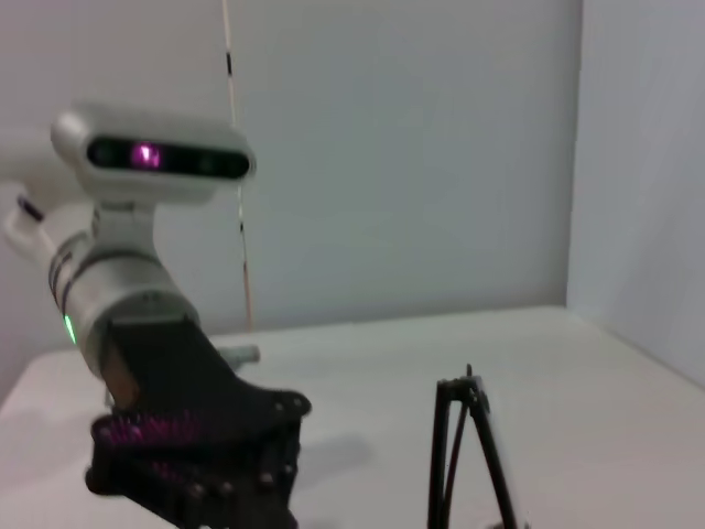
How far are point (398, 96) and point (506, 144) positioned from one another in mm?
144

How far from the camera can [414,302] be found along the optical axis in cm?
81.0

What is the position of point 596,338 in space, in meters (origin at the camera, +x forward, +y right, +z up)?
(0.745, 0.262, -0.080)

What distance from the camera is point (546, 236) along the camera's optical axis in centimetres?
82.8

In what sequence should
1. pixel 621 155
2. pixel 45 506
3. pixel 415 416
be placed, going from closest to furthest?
1. pixel 45 506
2. pixel 415 416
3. pixel 621 155

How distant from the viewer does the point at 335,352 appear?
2.306 feet

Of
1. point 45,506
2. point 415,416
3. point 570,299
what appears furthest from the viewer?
point 570,299

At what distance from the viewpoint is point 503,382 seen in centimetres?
63.9

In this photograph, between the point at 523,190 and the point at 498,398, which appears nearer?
the point at 498,398

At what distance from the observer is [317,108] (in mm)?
702

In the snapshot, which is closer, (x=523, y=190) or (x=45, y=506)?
(x=45, y=506)

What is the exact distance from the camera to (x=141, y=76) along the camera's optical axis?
2.132 feet

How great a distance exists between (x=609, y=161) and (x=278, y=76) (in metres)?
0.362

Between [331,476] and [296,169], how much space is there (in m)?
0.347

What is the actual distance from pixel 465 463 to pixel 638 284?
0.305 metres

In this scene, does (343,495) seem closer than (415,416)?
Yes

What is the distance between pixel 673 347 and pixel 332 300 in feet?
1.183

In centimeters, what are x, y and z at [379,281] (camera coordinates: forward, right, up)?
(78.7, 2.3, -1.8)

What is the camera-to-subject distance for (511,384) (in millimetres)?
636

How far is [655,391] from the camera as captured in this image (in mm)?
624

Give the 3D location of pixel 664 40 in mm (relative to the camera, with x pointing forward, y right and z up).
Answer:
(613, 277, 206)

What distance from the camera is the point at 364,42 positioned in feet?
2.278

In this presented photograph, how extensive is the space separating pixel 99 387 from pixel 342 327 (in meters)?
0.267
